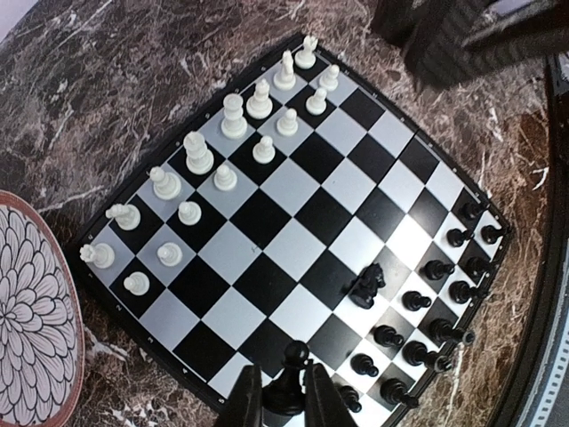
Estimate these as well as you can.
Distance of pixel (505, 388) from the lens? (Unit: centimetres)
Somewhere near 22 cm.
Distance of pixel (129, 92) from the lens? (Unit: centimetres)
Somewhere near 24 cm.
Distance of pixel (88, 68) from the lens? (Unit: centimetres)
Somewhere near 24 cm.
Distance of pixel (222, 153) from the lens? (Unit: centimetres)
Somewhere near 22 cm.
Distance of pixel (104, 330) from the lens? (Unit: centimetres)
Somewhere near 20 cm.
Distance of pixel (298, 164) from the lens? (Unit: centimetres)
Somewhere near 22 cm.
